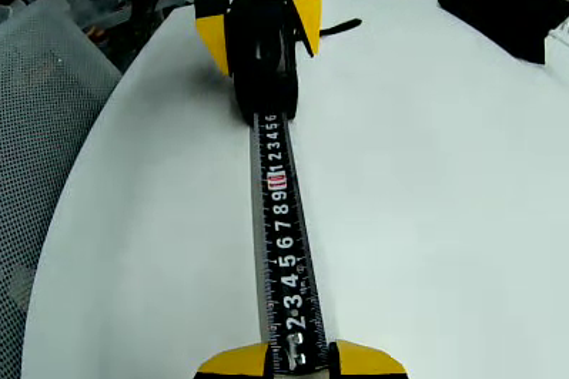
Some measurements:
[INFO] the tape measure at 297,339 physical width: 1.0 inches
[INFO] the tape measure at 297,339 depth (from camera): 4.6 inches
